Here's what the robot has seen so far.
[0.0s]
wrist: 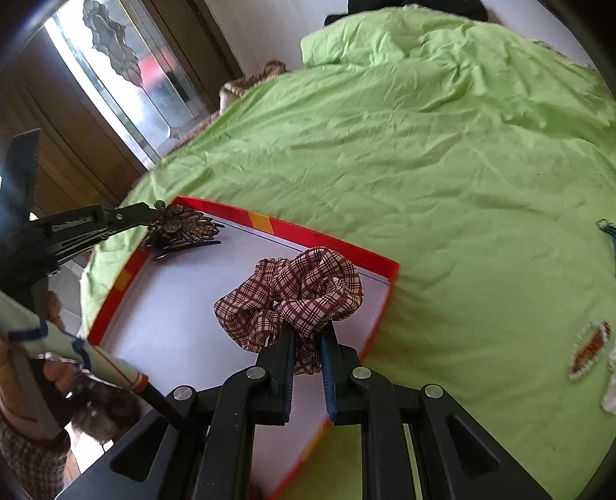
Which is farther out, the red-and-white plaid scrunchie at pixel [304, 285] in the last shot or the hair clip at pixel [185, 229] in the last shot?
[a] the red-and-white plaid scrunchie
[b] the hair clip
b
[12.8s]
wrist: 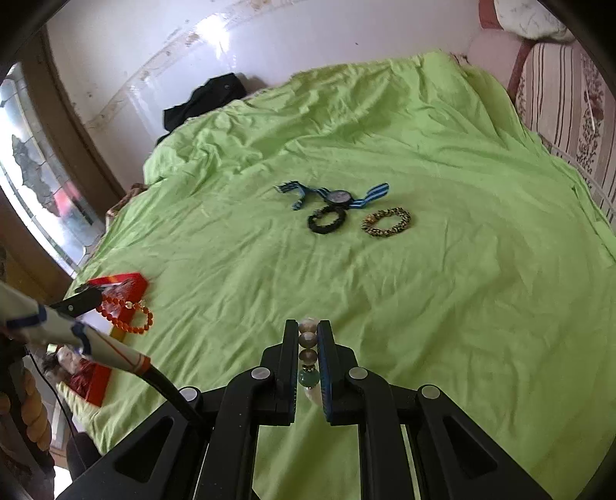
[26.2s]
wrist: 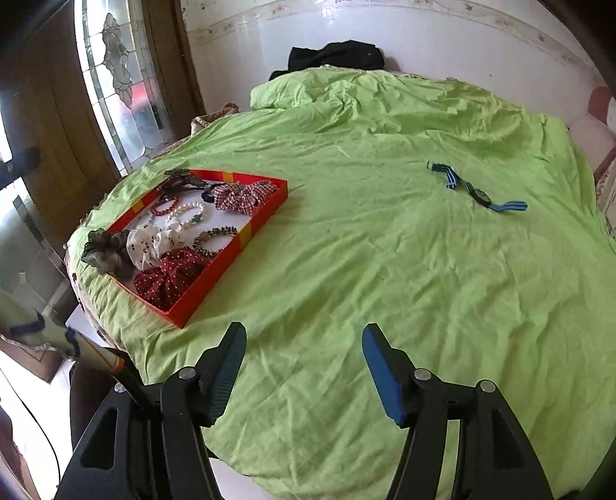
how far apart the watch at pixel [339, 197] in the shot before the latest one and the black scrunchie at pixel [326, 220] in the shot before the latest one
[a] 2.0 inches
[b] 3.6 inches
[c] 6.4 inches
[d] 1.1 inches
a
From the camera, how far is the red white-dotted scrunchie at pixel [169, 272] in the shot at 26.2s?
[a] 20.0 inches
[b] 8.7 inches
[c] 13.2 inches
b
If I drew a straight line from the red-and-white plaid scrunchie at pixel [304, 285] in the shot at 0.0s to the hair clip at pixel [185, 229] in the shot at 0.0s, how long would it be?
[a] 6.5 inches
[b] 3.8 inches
a
